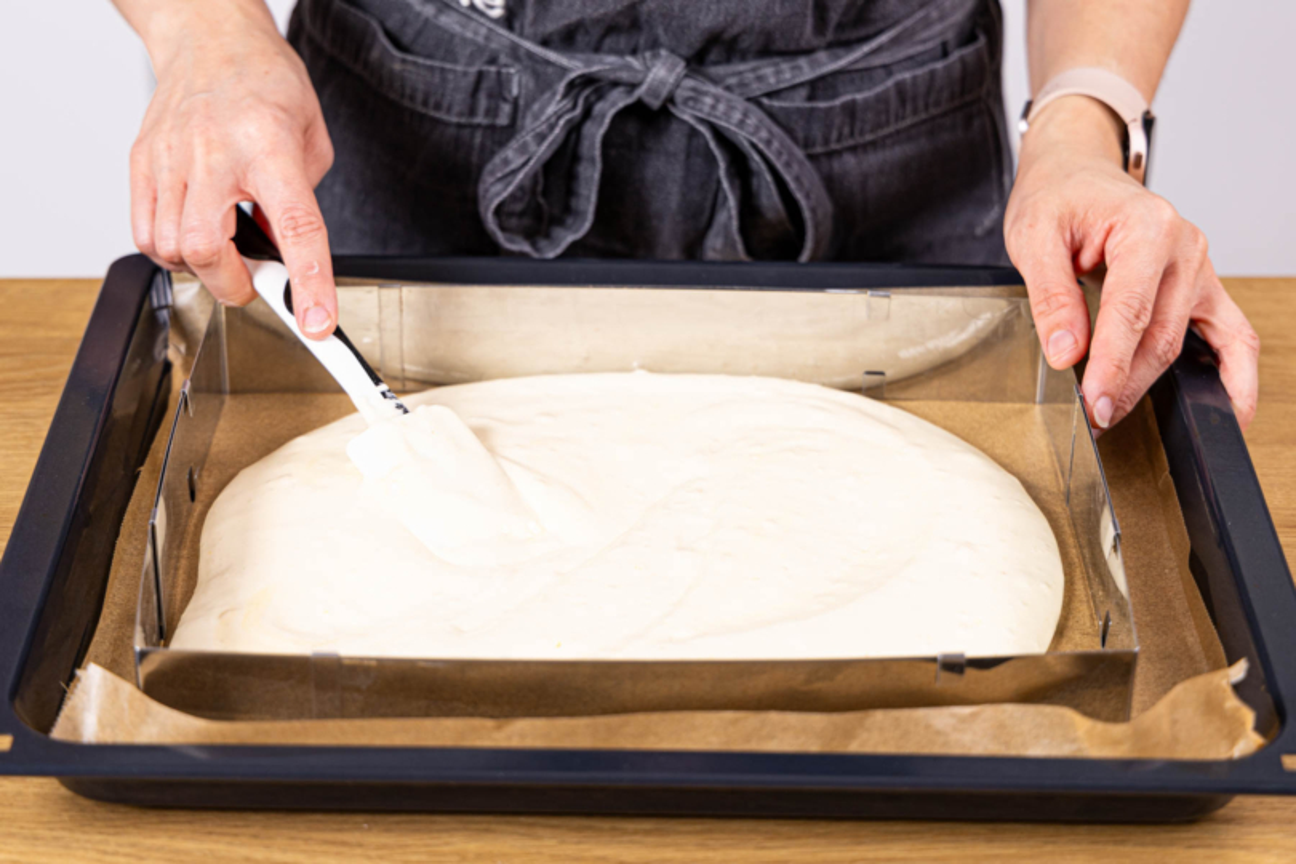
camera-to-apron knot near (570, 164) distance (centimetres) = 86
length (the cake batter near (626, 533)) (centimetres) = 33
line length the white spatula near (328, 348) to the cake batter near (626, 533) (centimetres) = 14
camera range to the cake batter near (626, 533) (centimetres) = 73
